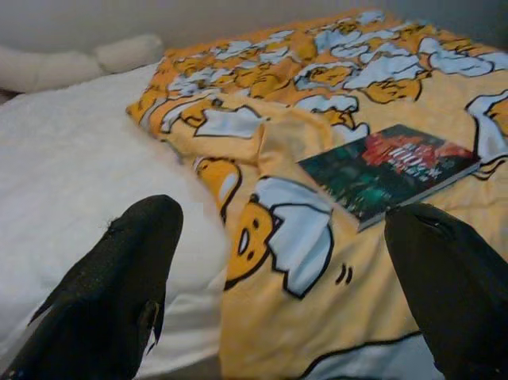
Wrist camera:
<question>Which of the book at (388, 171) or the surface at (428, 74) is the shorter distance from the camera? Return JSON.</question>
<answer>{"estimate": "book at (388, 171)"}</answer>
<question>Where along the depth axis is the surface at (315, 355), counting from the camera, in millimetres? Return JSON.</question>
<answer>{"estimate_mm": 338}</answer>
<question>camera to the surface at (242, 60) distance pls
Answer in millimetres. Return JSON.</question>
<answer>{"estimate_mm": 1057}</answer>
